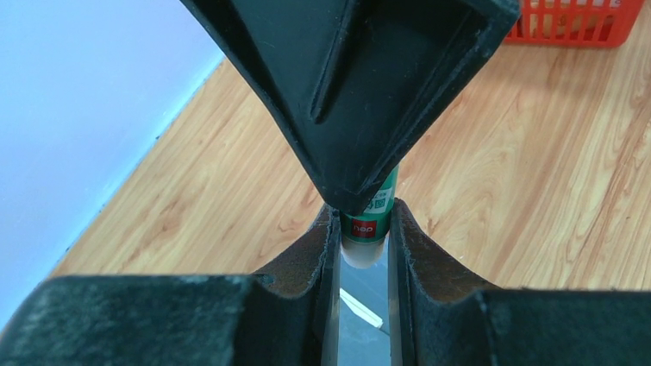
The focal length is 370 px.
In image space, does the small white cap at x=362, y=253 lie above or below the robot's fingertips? The small white cap at x=362, y=253 appears below the robot's fingertips in the 2D image.
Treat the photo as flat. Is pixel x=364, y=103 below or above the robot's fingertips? In the photo, pixel x=364, y=103 is above the robot's fingertips.
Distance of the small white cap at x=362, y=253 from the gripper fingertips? Looks like 2.1 centimetres.
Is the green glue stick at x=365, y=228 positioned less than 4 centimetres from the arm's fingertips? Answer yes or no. yes
